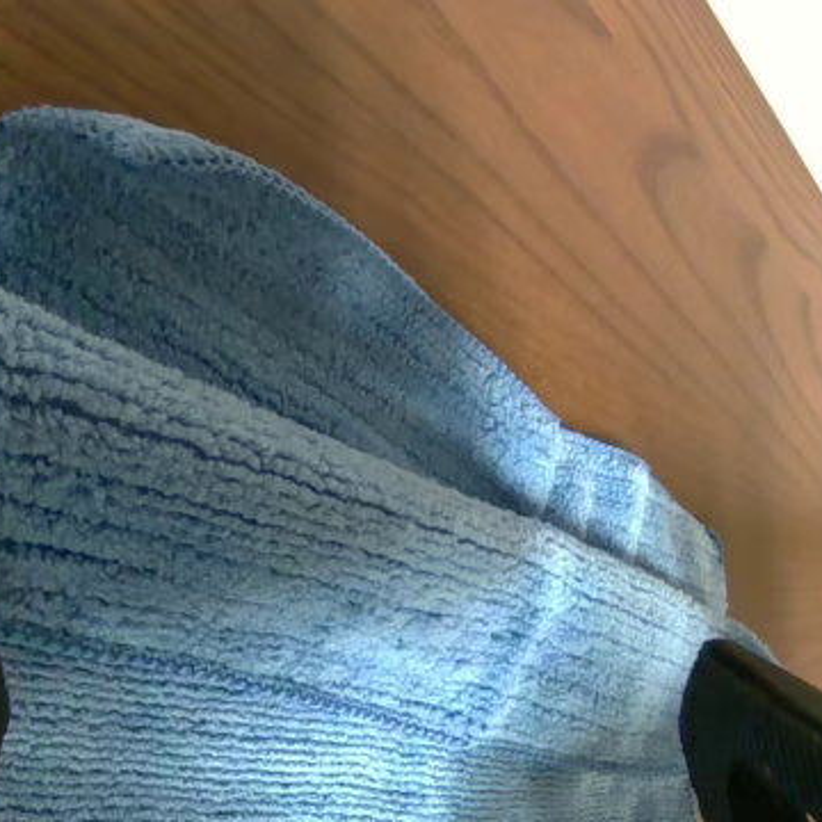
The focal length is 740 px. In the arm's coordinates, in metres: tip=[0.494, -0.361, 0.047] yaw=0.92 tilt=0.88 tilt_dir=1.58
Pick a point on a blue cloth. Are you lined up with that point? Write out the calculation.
Blue cloth: pixel (115, 432)
Spot straight below the gripper: (166, 618)
Offset right in the image ≈ -0.013 m
Offset up in the image ≈ 0.030 m
Image right, in the arm's axes = (cos(yaw), sin(yaw)) = (cos(0.92), sin(0.92)) = (0.606, 0.796)
Image up, in the arm's axes = (-sin(yaw), cos(yaw)) = (-0.796, 0.606)
Move = offset right * image right + offset up * image up = -0.013 * (0.606, 0.796) + 0.030 * (-0.796, 0.606) = (-0.032, 0.008) m
New position = tip + move = (0.494, -0.361) + (-0.032, 0.008) = (0.462, -0.353) m
Distance to move = sqrt((-0.032)^2 + 0.008^2) = 0.033 m
Lined up (within 0.02 m)? 0.033 >= 0.02, so no
